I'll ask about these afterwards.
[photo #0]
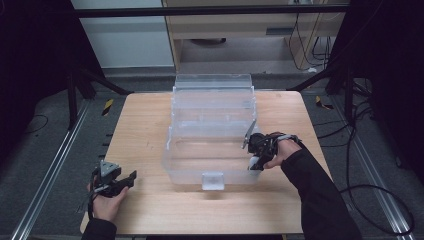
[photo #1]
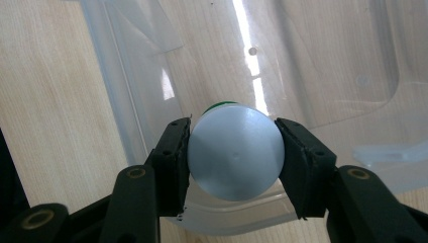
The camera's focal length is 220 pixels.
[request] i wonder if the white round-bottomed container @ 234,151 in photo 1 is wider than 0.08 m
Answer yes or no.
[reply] No.
